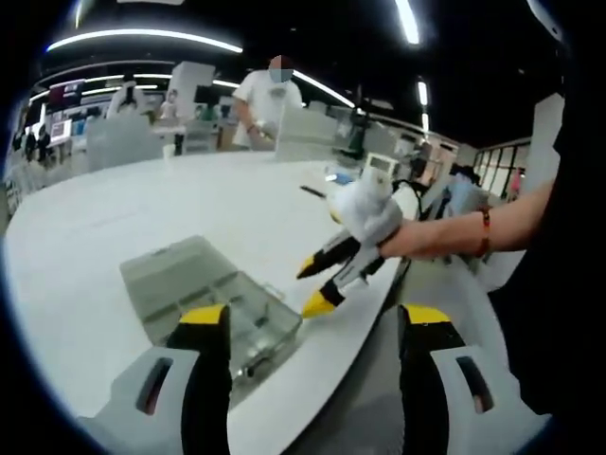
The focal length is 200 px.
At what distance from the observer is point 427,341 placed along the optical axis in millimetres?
66

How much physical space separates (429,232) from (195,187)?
672mm

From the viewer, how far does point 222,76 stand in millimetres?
3506

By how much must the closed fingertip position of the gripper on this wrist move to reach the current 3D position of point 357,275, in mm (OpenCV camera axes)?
(59, 16, 112)

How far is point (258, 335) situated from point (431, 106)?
559.2cm

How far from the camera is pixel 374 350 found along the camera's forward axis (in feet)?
0.782

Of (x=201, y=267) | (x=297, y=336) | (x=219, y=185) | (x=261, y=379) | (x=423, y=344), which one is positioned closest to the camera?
(x=423, y=344)

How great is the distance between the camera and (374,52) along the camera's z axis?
265.0cm

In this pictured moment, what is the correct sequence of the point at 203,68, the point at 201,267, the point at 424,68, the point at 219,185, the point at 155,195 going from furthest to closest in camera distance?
the point at 203,68
the point at 424,68
the point at 219,185
the point at 155,195
the point at 201,267

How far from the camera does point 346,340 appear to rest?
249 mm

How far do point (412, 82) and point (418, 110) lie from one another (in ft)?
3.799

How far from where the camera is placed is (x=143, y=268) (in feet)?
0.728

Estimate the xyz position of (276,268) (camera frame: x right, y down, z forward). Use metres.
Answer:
(-0.065, 0.088, 0.358)

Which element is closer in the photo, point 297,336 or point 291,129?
point 297,336

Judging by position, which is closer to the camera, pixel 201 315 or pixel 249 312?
pixel 201 315

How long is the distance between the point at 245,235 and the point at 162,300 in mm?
252

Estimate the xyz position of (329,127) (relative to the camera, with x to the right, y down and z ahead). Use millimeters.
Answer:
(141, -759, 1515)

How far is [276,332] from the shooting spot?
0.195 metres

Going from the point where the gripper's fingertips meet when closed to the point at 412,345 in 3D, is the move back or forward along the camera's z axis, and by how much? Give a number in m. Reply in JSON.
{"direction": "back", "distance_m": 0.057}

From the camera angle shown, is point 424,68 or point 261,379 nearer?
point 261,379

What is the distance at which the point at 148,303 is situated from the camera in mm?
176

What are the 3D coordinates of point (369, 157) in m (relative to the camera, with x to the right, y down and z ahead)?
(0.392, -0.425, 1.276)

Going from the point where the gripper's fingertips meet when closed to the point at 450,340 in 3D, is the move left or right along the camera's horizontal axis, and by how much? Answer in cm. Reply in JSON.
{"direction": "right", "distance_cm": 6.4}

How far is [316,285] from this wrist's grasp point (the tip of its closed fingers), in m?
0.228

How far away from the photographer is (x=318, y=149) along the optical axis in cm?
152.9

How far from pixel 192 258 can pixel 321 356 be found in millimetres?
243

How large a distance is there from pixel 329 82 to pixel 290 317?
551.4 cm
